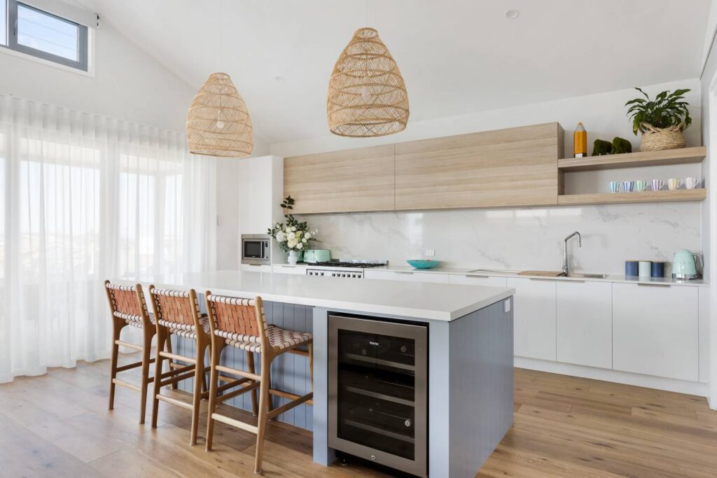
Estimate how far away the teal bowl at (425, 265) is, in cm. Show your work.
Opposite edges: (407, 262), (440, 262)
Physical span ≈ 35.0 cm
Span in pixels = 440 − 407 = 33 px
Focal length ≈ 440 px
Distance = focal length × physical span / span in pixels = 440 × 35.0 / 33 = 466.7 cm
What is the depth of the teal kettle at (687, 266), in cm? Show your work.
Opposite edges: (687, 249), (687, 280)
Physical span ≈ 23.1 cm
Span in pixels = 280 − 249 = 31 px
Distance = focal length × physical span / span in pixels = 440 × 23.1 / 31 = 327.9 cm
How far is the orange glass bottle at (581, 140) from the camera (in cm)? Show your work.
Opposite edges: (580, 122), (580, 157)
Physical span ≈ 30.2 cm
Span in pixels = 157 − 122 = 35 px
Distance = focal length × physical span / span in pixels = 440 × 30.2 / 35 = 379.7 cm
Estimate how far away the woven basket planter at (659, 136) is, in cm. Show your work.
Opposite edges: (639, 140), (685, 140)
Physical span ≈ 35.0 cm
Span in pixels = 685 − 639 = 46 px
Distance = focal length × physical span / span in pixels = 440 × 35.0 / 46 = 334.8 cm
